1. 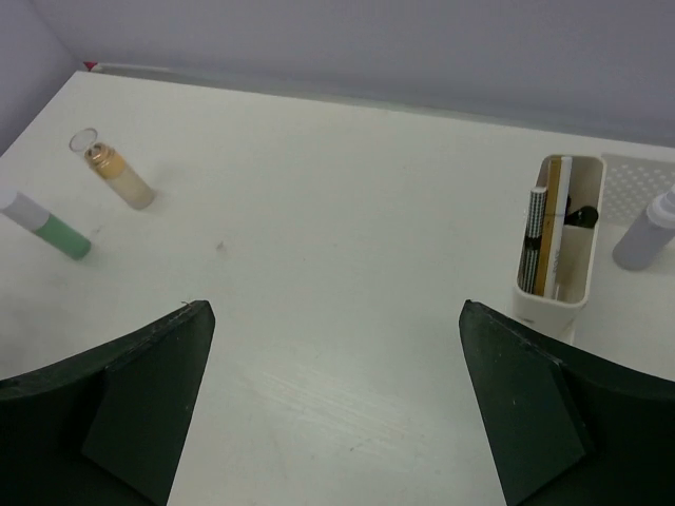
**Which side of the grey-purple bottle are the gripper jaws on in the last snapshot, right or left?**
Left

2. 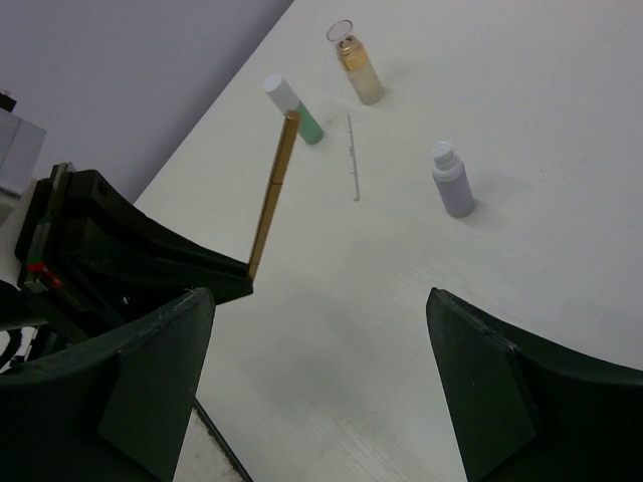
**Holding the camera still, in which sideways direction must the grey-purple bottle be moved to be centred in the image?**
Left

